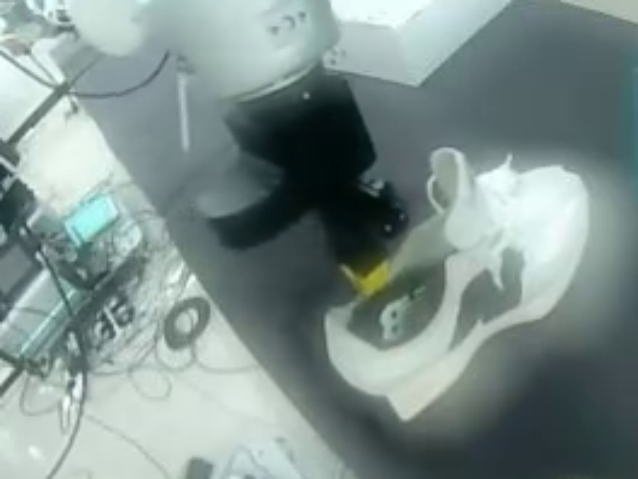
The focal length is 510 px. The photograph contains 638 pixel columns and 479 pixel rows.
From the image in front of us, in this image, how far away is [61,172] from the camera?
3.31m

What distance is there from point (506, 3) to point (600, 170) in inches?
16.47

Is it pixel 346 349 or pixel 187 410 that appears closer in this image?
pixel 346 349

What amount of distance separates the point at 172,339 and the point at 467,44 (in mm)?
1410

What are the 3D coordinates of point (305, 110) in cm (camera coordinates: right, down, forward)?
(-0.9, -7.6, 29.3)

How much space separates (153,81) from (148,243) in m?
1.02

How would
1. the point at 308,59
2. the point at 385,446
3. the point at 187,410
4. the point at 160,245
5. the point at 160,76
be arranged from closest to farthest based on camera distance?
the point at 308,59, the point at 385,446, the point at 160,76, the point at 187,410, the point at 160,245

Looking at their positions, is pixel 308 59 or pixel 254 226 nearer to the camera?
pixel 308 59

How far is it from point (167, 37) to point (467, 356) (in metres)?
0.33

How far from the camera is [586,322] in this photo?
399 millimetres

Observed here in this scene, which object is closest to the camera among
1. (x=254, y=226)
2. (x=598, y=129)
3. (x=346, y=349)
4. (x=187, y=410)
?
(x=254, y=226)

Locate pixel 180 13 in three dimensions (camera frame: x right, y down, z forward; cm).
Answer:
(-7.2, -11.8, 23.9)

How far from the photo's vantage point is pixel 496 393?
1.313 feet

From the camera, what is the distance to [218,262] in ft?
2.16

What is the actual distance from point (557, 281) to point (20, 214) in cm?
251.3

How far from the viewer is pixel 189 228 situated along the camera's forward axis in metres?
0.73

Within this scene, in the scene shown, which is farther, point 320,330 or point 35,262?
point 35,262

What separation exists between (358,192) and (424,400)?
19.3 centimetres

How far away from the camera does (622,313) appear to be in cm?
38.8

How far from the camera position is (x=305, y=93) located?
0.29 metres

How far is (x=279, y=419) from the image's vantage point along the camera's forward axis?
4.443ft

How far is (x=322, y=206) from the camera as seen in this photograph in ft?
1.08

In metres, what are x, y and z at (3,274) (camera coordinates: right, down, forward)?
(-1.325, 0.090, 1.845)
